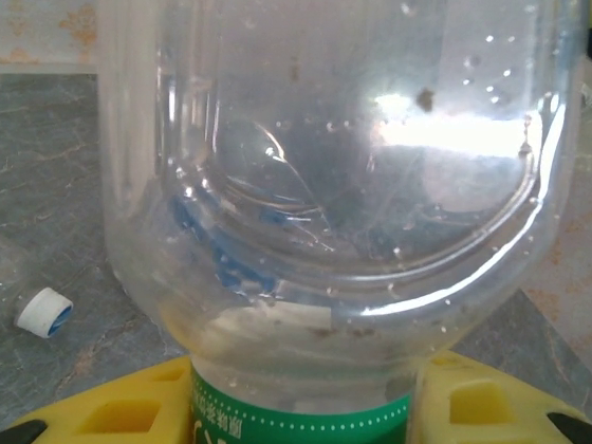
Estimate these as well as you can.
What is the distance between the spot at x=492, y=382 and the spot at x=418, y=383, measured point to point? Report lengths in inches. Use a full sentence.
The real-world distance between the spot at x=492, y=382 and the spot at x=418, y=383 is approximately 0.5 in.

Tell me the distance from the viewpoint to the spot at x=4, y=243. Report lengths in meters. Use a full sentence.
Along the camera's viewing axis, the spot at x=4, y=243 is 0.294 m out.

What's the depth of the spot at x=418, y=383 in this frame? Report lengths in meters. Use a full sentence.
Along the camera's viewing axis, the spot at x=418, y=383 is 0.072 m out.

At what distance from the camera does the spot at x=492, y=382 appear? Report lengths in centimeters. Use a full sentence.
In camera coordinates, the spot at x=492, y=382 has a depth of 7.2 cm.

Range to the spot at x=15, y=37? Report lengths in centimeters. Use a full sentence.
In this image, the depth of the spot at x=15, y=37 is roughly 47.3 cm.

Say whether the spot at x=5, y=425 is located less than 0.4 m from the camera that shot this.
Yes.

